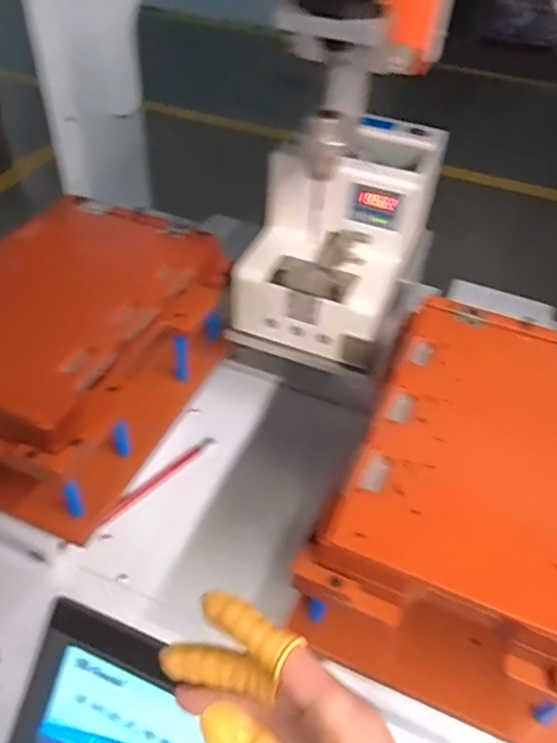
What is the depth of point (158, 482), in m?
0.55
